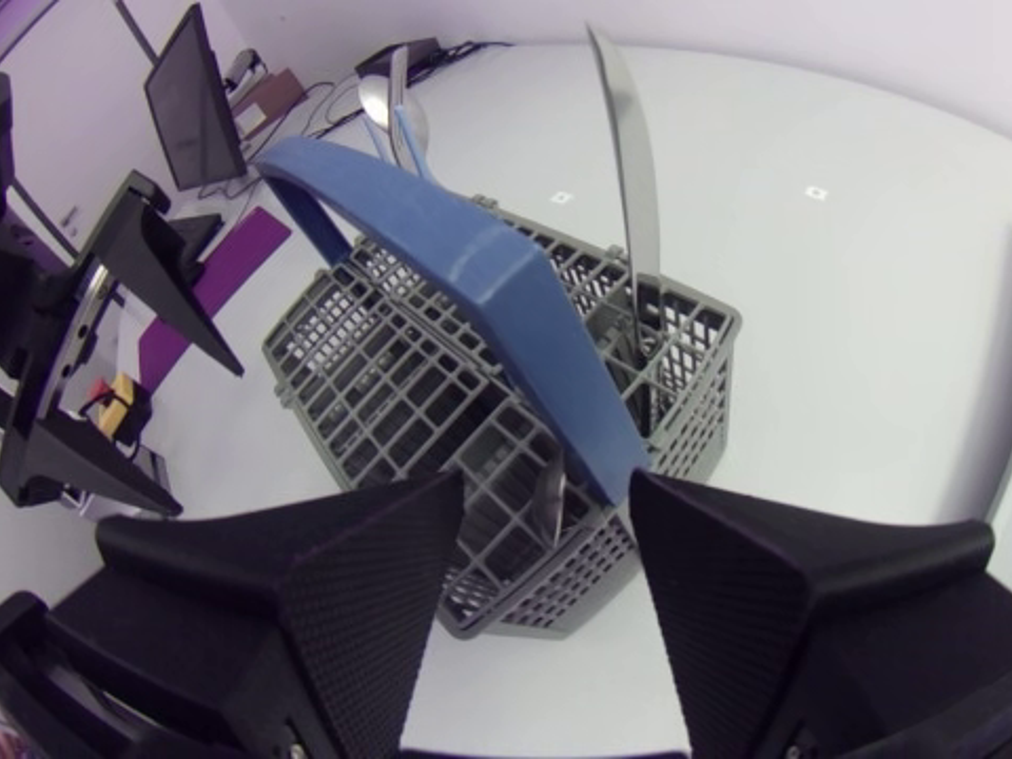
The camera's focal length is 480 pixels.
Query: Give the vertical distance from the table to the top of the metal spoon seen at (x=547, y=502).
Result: 15.2 centimeters.
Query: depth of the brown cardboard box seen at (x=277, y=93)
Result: 170.2 centimeters.
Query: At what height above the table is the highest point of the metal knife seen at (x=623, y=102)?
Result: 22.0 centimeters.
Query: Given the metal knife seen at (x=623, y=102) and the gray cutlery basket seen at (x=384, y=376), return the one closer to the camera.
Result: The metal knife.
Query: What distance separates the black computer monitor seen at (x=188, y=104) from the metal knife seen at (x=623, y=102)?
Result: 112.1 centimeters.
